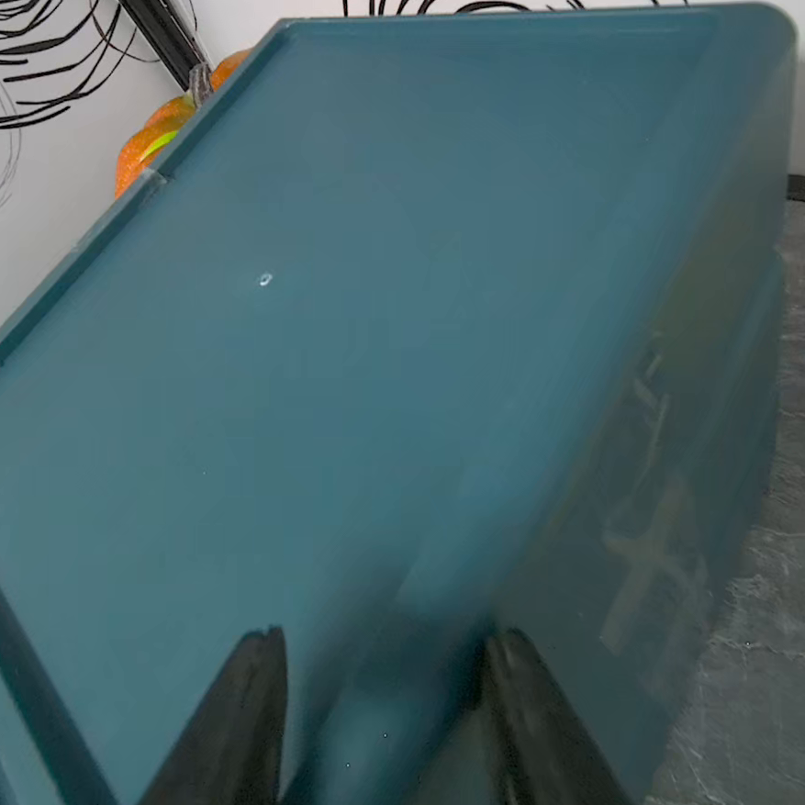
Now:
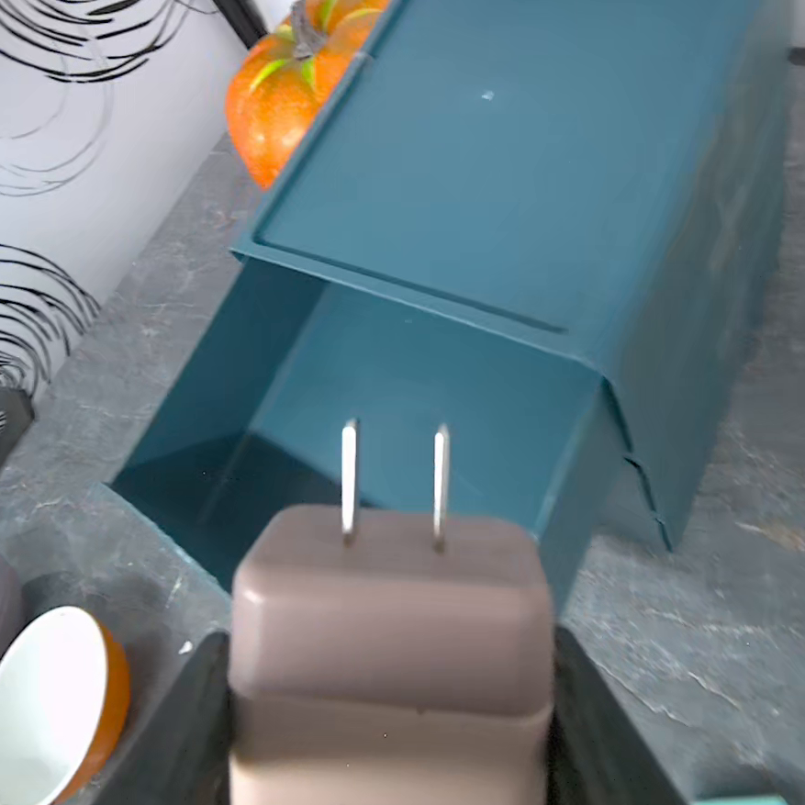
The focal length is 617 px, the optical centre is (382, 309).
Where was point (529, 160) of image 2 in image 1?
[302, 427]
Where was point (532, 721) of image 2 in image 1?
out of view
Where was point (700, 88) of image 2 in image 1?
[599, 362]
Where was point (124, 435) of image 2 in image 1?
out of view
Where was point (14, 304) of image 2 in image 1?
out of view
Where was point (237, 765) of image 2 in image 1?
out of view
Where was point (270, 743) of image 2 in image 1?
out of view
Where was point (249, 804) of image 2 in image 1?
out of view
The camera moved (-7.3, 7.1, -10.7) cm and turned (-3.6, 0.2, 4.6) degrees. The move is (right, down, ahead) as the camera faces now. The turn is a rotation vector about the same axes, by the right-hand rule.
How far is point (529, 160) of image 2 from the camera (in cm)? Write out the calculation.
Same point in image 1: (302, 427)
Lens distortion: small, but non-square pixels can throw off triangulation
Depth ≈ 24.1 cm
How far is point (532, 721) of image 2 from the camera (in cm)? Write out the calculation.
Same point in image 1: out of view, so can't triangulate
Depth ≈ 7.5 cm
